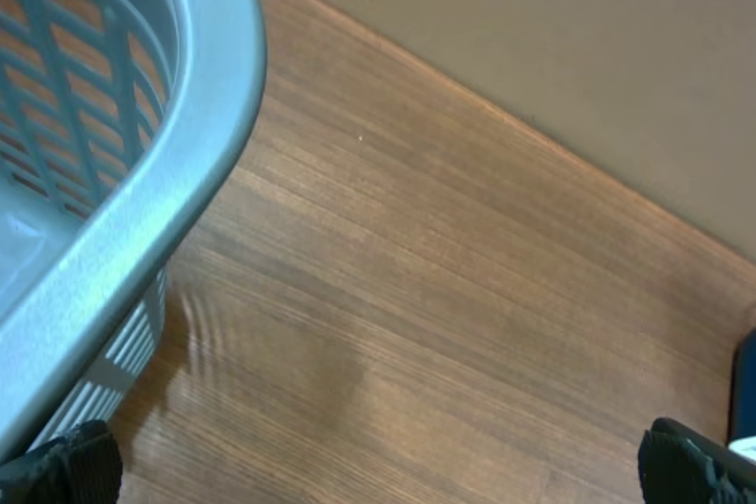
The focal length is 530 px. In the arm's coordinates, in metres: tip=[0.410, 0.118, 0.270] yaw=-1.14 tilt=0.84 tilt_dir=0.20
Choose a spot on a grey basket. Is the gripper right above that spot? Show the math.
Grey basket: at (63, 84)
Going straight down, the gripper lands at: (274, 453)
Offset right in the picture ≈ -0.108 m
Offset up in the picture ≈ 0.138 m
Picture right, in the arm's axes = (cos(yaw), sin(yaw)) = (cos(-1.14), sin(-1.14)) = (0.418, -0.909)
Picture up, in the arm's axes = (-sin(yaw), cos(yaw)) = (0.909, 0.418)
Move = offset right × picture right + offset up × picture up = -0.108 × (0.418, -0.909) + 0.138 × (0.909, 0.418) = (0.080, 0.156) m
New position = tip + move = (0.410, 0.118) + (0.080, 0.156) = (0.490, 0.274) m
Length of the move = √(0.080² + 0.156²) = 0.175 m
Lined up (within 0.02 m)? 0.175 ≥ 0.02, so no
